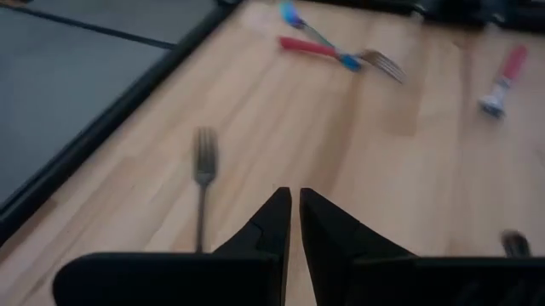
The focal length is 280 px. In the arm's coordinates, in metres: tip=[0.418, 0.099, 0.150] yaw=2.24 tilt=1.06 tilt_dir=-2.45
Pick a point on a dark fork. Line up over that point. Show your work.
Dark fork: at (205, 144)
Going straight down, the gripper lands at: (296, 299)
Offset right in the image: about -0.097 m
Offset up in the image: about 0.164 m
Image right, in the arm's axes = (cos(yaw), sin(yaw)) = (cos(2.24), sin(2.24)) = (-0.620, 0.784)
Image up, in the arm's axes = (-sin(yaw), cos(yaw)) = (-0.784, -0.620)
Move = offset right * image right + offset up * image up = -0.097 * (-0.620, 0.784) + 0.164 * (-0.784, -0.620) = (-0.068, -0.178) m
Target = tip + move = (0.418, 0.099) + (-0.068, -0.178) = (0.350, -0.079) m
Length of the move = sqrt((-0.068)^2 + (-0.178)^2) = 0.191 m
Already lined up (within 0.02 m)? 0.191 >= 0.02, so no
